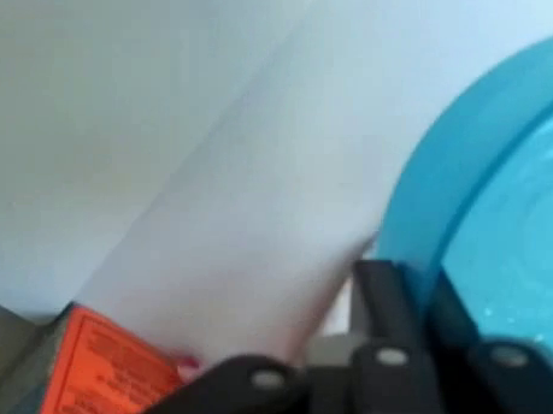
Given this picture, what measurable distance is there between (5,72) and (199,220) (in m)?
0.081

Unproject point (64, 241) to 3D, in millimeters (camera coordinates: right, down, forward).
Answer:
(-75, 12, 307)

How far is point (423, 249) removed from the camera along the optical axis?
0.519 feet

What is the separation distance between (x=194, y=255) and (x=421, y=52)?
105mm

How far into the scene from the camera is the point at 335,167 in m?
0.299

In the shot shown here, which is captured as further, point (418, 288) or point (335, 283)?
point (335, 283)

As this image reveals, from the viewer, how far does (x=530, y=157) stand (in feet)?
0.632

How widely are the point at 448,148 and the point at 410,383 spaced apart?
6.3cm

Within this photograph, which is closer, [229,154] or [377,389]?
[377,389]

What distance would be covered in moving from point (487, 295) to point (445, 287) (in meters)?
0.053

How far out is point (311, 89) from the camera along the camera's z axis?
285 millimetres

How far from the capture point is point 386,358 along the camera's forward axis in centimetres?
12.7

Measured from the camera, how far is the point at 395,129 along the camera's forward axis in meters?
0.293

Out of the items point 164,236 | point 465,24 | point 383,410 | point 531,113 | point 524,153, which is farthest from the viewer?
point 164,236

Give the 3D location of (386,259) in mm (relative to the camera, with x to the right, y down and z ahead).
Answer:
(21, 10, 173)

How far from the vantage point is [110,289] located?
0.320m

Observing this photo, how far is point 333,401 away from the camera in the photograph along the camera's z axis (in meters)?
0.124

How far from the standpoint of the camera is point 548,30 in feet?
0.915

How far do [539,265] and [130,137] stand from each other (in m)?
0.142

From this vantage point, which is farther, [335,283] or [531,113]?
[335,283]

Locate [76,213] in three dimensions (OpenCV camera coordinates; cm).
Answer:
(-6.9, 0.2, 30.2)

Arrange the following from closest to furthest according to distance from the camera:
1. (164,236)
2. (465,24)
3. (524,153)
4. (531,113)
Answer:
(531,113)
(524,153)
(465,24)
(164,236)

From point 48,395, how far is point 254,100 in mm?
116
